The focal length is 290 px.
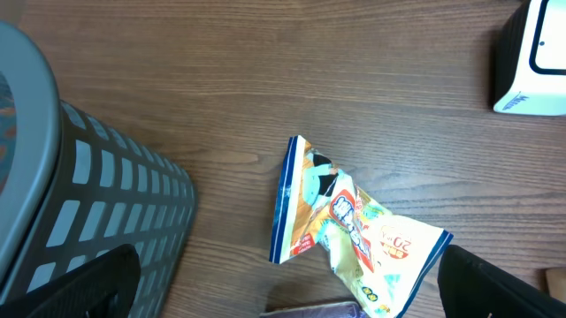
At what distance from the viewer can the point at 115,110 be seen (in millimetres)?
447

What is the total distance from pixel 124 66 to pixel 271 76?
0.246 meters

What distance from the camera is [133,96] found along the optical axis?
447 mm

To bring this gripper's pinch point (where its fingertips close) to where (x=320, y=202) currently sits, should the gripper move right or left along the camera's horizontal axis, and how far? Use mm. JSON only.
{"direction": "right", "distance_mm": 37}

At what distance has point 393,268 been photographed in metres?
0.306

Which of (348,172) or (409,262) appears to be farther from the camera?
(348,172)

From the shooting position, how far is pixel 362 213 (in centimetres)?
31.6

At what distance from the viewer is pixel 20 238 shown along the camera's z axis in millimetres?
122

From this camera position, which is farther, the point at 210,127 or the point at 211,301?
the point at 210,127

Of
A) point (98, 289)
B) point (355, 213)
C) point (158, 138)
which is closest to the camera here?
point (98, 289)

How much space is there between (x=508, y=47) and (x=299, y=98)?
0.257 meters

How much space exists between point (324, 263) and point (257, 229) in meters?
0.096

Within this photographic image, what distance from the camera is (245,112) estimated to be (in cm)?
41.4

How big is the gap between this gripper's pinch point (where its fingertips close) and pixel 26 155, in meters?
0.121

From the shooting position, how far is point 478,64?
0.378 metres

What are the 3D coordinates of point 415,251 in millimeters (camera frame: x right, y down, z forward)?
(142, 100, 311)

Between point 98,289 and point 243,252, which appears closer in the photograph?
point 98,289

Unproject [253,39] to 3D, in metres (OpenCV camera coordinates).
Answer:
(-0.048, -0.183, 0.435)

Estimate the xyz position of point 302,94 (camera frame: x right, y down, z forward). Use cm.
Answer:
(2.4, -9.2, 40.7)

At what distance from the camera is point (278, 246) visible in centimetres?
29.2

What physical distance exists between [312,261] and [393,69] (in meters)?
0.279

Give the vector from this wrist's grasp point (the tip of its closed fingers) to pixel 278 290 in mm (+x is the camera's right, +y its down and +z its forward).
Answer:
(-7, 131, 267)

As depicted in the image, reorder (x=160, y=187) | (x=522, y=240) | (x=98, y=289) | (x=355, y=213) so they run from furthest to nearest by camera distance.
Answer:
1. (x=522, y=240)
2. (x=355, y=213)
3. (x=160, y=187)
4. (x=98, y=289)

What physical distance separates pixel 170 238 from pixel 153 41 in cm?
32.4

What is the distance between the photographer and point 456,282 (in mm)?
83

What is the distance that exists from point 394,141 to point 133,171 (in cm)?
30.5

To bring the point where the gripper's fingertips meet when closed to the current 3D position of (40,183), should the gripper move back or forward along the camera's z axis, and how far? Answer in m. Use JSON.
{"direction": "forward", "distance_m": 0.028}
